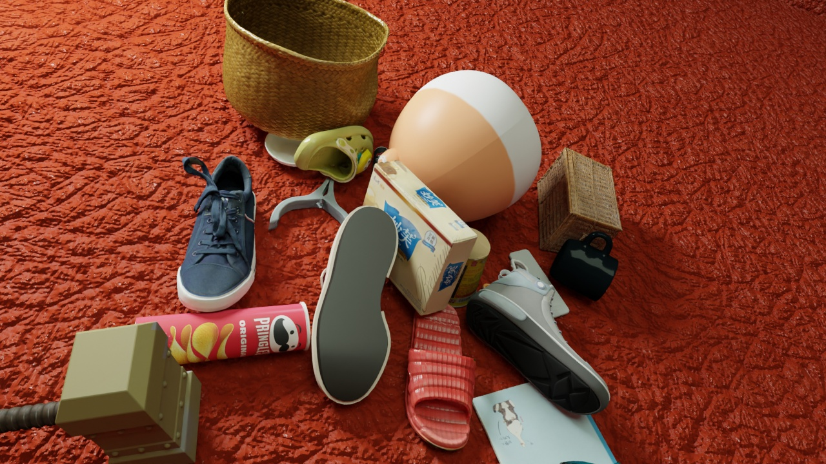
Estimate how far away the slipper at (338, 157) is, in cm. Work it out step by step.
Edge pixels: (294, 155), (372, 155)
True size parallel to the image plane ≈ 14.1 cm
Apparent size = 372 - 294 = 78 px
Focal length ≈ 590 px
Depth = focal length * true size / apparent size = 590 * 14.1 / 78 = 106.7 cm
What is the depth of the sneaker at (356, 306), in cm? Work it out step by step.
Edge pixels: (360, 207), (346, 405)
True size parallel to the image plane ≈ 29.8 cm
Apparent size = sqrt((360 - 346)^2 + (405 - 207)^2) = 198 px
Depth = focal length * true size / apparent size = 590 * 29.8 / 198 = 88.8 cm
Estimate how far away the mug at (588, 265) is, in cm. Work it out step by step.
Edge pixels: (602, 231), (572, 290)
True size parallel to the image plane ≈ 11.8 cm
Apparent size = sqrt((602 - 572)^2 + (290 - 231)^2) = 66 px
Depth = focal length * true size / apparent size = 590 * 11.8 / 66 = 105.5 cm
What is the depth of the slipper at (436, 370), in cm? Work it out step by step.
Edge pixels: (446, 306), (438, 448)
True size parallel to the image plane ≈ 21.1 cm
Apparent size = sqrt((446 - 438)^2 + (448 - 306)^2) = 142 px
Depth = focal length * true size / apparent size = 590 * 21.1 / 142 = 87.7 cm
